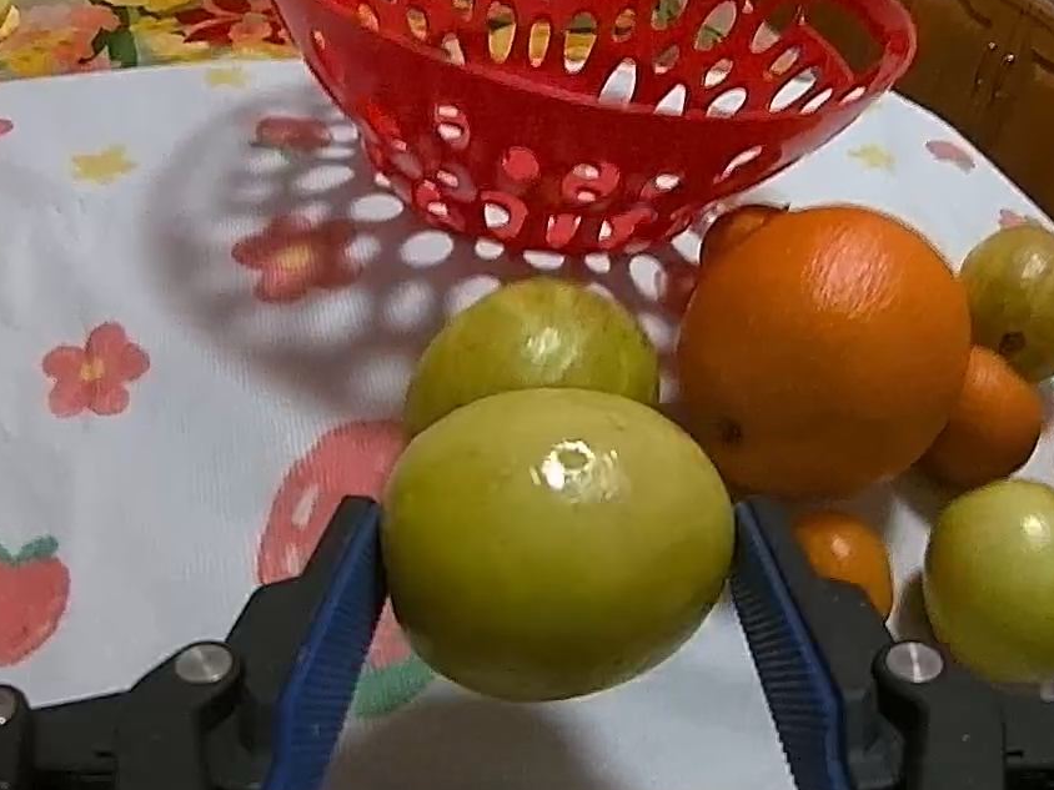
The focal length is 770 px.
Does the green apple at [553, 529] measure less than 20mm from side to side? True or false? false
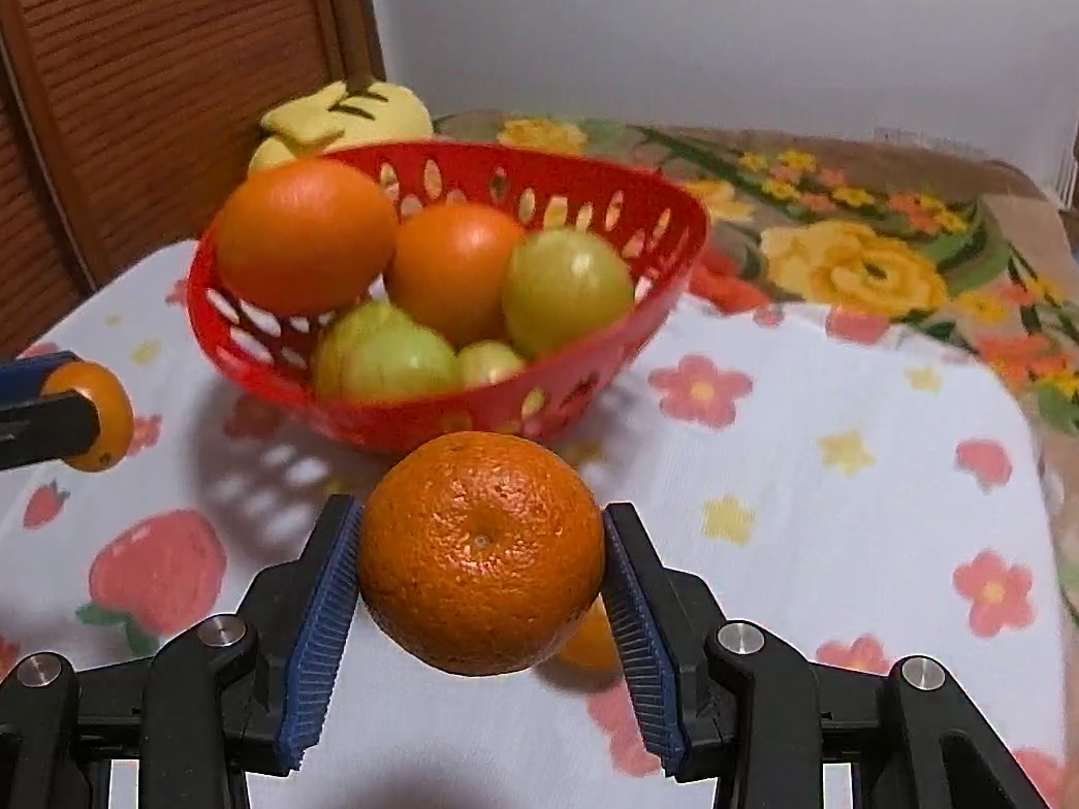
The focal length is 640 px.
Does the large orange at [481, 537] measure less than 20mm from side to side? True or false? false
